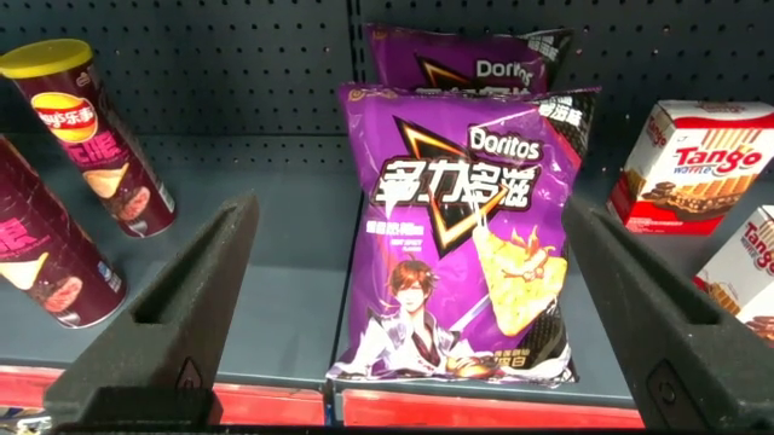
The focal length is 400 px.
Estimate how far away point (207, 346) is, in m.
0.086
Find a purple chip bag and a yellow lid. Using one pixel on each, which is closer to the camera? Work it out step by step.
Purple chip bag: at (468, 161), depth ≈ 28.5 cm
Yellow lid: at (44, 58), depth ≈ 34.3 cm
Depths: 28.5 < 34.3
Closer to the camera: purple chip bag
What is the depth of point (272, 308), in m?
0.401
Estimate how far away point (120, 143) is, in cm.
40.1
